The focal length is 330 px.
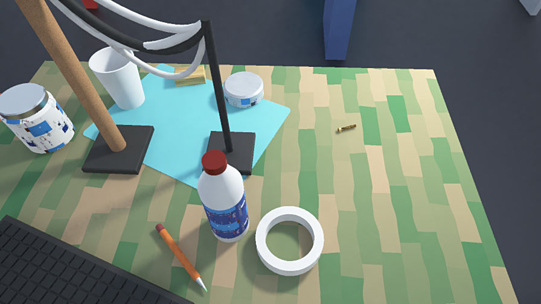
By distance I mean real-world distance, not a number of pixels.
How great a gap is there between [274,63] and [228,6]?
0.822 m

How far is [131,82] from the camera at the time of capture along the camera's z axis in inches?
26.09

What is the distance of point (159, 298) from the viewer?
0.468 meters

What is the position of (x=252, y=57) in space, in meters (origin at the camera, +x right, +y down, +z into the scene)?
(-0.123, -0.651, 2.304)

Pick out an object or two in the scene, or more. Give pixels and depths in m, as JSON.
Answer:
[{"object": "cup", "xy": [118, 79], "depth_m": 0.639}, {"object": "jar", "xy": [35, 117], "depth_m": 0.581}, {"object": "pen", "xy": [180, 256], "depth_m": 0.508}, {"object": "bottle", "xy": [223, 197], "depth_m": 0.427}]

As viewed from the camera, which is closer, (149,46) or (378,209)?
(149,46)

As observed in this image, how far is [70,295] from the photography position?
18.51 inches

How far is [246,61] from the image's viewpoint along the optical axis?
2.281m

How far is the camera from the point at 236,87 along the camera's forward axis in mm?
697

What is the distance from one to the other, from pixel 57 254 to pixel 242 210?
293mm

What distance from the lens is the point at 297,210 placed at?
1.758ft

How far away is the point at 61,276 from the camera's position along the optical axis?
1.595ft

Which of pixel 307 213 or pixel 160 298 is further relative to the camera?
pixel 307 213

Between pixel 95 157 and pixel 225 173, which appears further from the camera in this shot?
pixel 95 157

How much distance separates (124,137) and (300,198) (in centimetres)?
35.6

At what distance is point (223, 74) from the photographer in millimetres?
780

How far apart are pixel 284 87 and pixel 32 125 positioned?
1.594 ft

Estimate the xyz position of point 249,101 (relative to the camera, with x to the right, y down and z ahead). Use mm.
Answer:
(-44, -105, 691)
